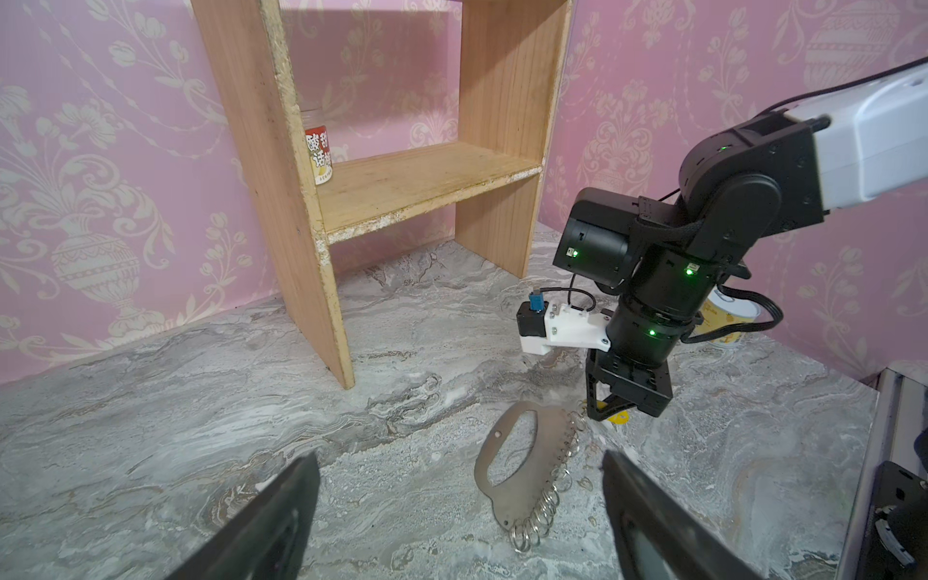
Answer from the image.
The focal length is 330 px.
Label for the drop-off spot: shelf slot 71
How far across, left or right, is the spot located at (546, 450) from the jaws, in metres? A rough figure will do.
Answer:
Right 0.11m
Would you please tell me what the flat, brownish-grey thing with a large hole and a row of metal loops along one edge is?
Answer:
I'm not certain, but it looks like a flat, curved plate or tool with an oval cutout and metal loops along its edge.
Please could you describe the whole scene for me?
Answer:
A black and white robot arm reaches over a grey, marble-patterned surface, with pink floral wallpaper behind it. A wooden shelf unit stands at the back with a red and white can on it, and a flat brownish-grey item with a cutout lies on the surface. Two dark, blurry gripper fingers show at the bottom edge.
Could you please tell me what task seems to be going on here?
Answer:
A robot arm seems to be reaching down to handle something on the tabletop.
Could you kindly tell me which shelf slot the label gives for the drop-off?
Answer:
The label gives shelf slot 71.
